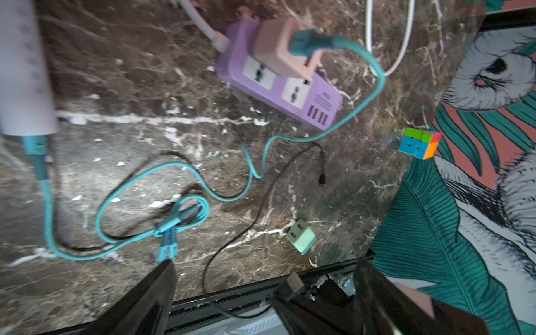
**Question:** Is my end effector aligned on the purple power strip @ (277, 88) inside 5 cm?
**Answer:** No

**Question:** If we only count the gripper's forward direction, how far is the purple power strip @ (277, 88) from the fingertips in centimeters? No need to be exact. Number only.
**Answer:** 14

